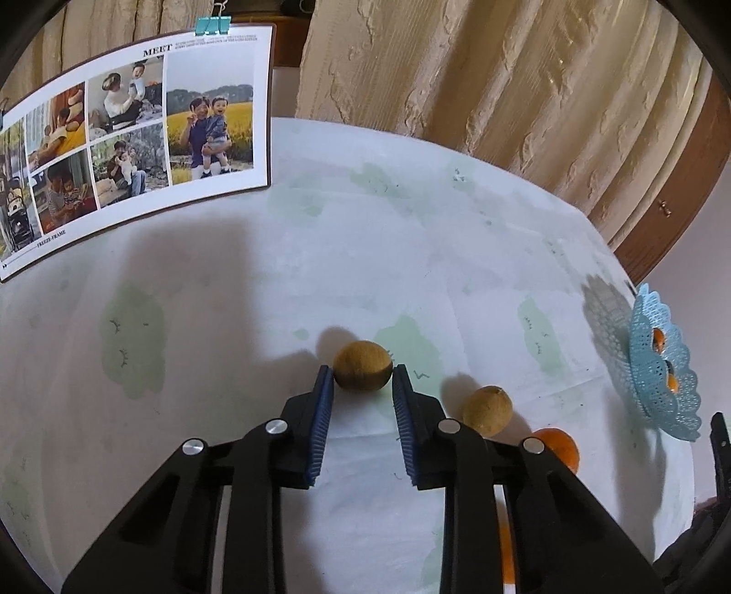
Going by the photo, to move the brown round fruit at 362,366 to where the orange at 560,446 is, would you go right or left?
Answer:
right
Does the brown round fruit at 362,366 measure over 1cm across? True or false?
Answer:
true
